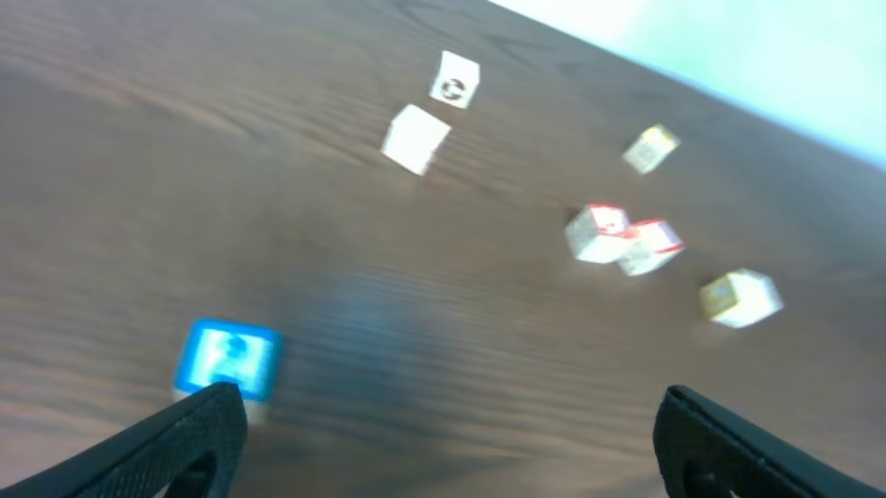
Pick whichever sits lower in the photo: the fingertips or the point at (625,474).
the point at (625,474)
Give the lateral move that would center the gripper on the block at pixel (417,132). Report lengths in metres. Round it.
left by 0.02 metres
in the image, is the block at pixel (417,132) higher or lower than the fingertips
higher
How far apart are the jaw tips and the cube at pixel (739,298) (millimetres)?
325 millimetres
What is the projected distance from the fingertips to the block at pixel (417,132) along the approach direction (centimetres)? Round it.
23 centimetres
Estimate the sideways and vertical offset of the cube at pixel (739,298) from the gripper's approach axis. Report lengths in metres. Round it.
right by 0.22 metres, then down by 0.11 metres
